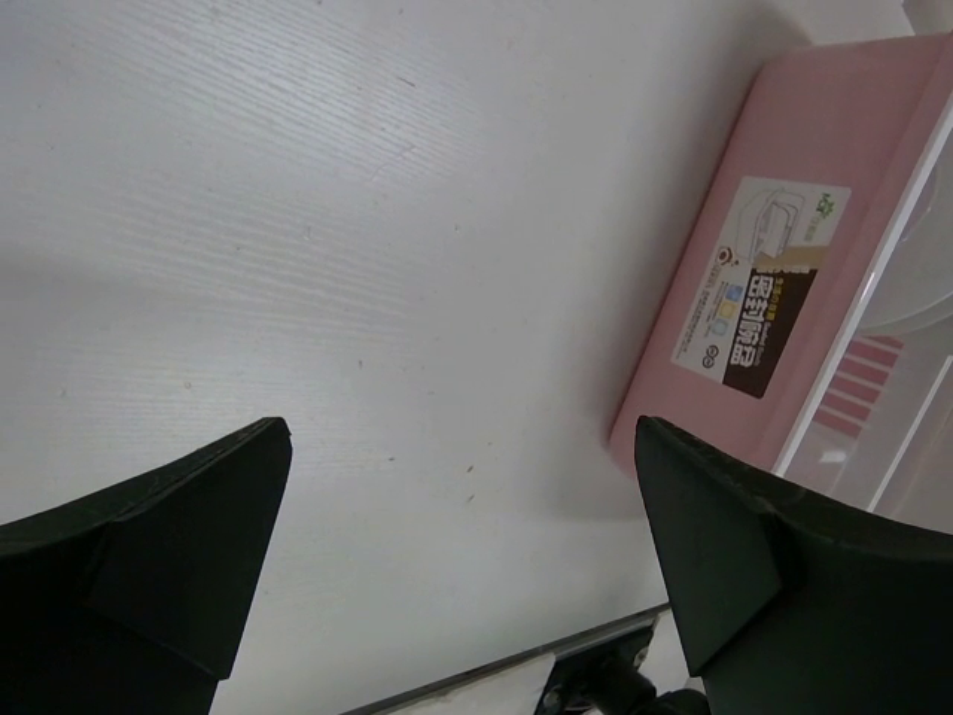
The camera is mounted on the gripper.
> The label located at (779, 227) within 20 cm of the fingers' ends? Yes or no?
no
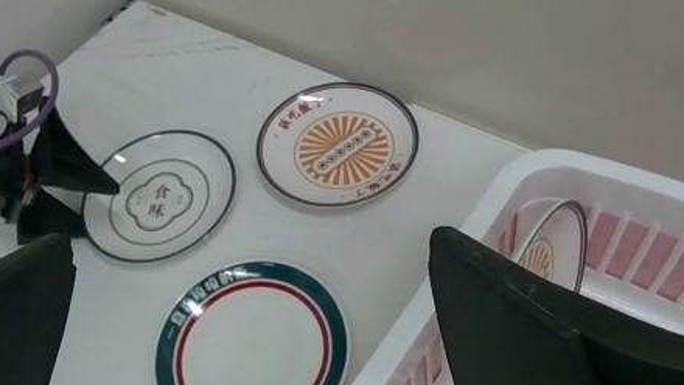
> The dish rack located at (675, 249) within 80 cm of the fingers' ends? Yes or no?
yes
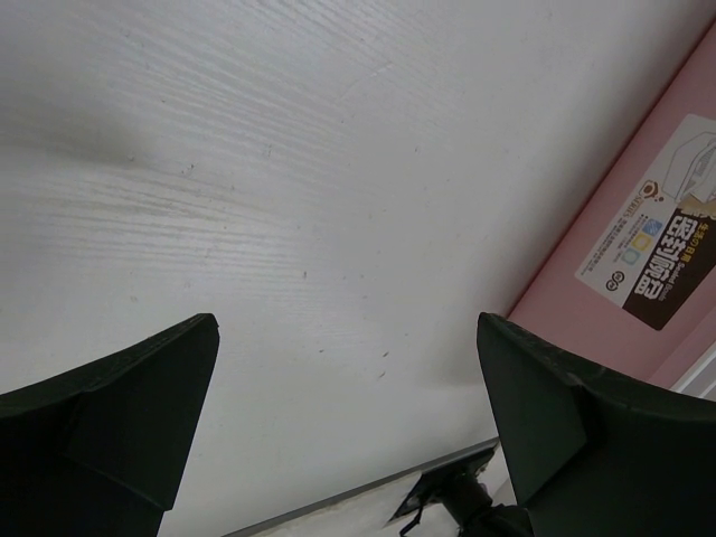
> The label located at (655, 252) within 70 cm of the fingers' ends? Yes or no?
yes
